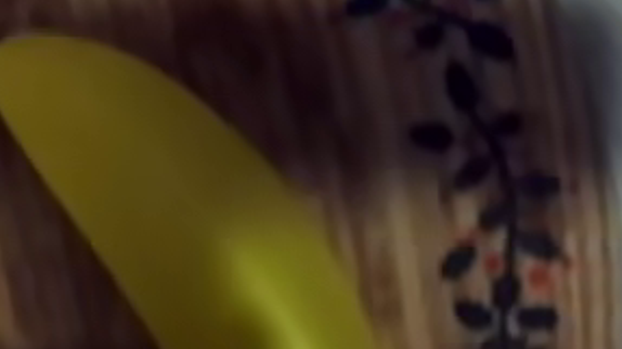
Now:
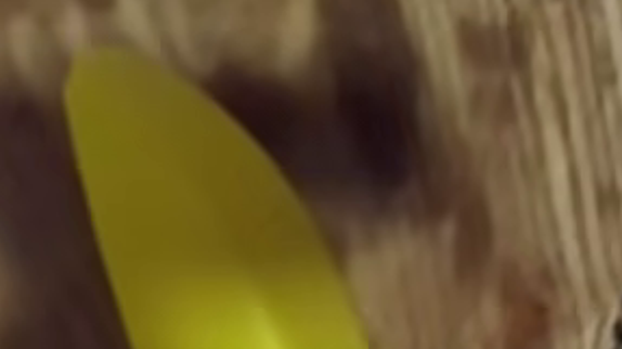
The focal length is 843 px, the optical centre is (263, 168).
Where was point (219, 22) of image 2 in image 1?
out of view
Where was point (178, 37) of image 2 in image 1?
out of view
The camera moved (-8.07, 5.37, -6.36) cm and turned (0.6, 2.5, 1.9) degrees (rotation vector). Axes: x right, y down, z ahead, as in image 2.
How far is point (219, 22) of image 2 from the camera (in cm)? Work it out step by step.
Same point in image 1: out of view, so can't triangulate
Depth by eye ~ 23.2 cm
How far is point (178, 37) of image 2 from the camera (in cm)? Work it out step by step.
Same point in image 1: out of view, so can't triangulate
Depth by eye ~ 23.3 cm
